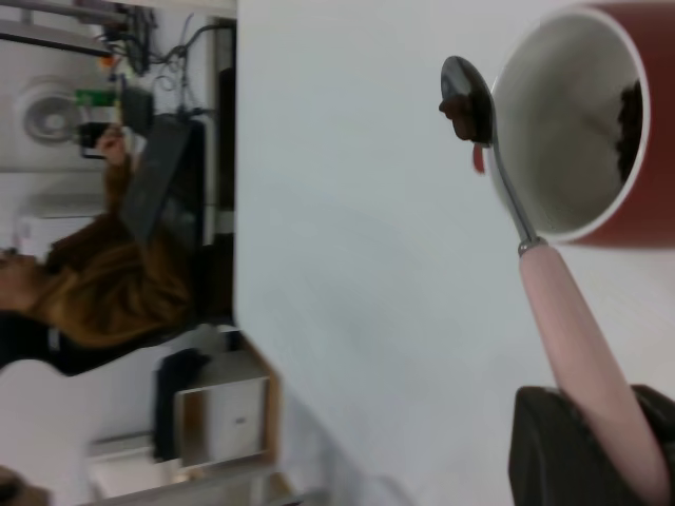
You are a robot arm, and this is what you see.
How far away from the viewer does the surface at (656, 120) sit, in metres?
0.189 m or so.
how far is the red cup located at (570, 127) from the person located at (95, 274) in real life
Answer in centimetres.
Around 169.9 cm, point to point.
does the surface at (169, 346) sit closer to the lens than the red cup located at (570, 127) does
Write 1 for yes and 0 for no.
0
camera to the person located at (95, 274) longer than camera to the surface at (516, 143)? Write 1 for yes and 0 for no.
1
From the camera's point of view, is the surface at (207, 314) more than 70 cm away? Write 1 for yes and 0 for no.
1
